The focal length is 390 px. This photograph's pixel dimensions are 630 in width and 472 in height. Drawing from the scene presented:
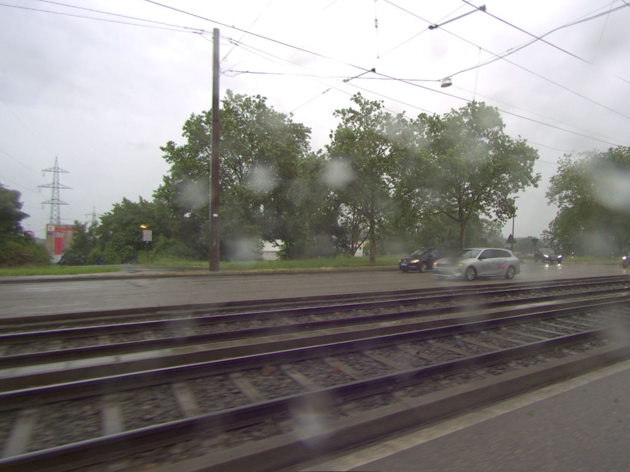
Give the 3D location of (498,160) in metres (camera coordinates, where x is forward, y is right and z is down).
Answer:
(30.82, 14.96, -5.90)

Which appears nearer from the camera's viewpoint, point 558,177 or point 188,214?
point 188,214

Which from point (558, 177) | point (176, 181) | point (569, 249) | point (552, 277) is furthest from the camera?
point (558, 177)

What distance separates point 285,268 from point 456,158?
49.6 ft

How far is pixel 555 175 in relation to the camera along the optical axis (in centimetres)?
5186

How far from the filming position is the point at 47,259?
26815 millimetres

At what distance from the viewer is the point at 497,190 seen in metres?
36.8

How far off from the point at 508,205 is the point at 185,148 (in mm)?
31695

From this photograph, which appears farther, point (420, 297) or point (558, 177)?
point (558, 177)

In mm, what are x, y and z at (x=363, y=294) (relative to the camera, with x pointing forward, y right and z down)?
(10813, 1359, 1571)

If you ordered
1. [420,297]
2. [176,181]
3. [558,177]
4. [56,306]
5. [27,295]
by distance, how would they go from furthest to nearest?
1. [558,177]
2. [176,181]
3. [27,295]
4. [420,297]
5. [56,306]

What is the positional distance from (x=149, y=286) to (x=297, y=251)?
36.2m

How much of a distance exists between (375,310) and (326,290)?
284cm

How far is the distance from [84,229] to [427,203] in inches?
1686

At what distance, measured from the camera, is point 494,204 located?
3714 centimetres

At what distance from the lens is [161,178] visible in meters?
37.1

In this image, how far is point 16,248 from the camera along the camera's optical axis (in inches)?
999

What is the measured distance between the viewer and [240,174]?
3764 centimetres

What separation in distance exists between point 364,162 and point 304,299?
18075mm

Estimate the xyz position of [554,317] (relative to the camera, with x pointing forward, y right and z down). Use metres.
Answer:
(8.43, 5.41, 1.77)

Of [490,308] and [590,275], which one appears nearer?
[490,308]

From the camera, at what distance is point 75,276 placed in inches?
643

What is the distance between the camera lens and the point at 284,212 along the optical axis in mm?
37376
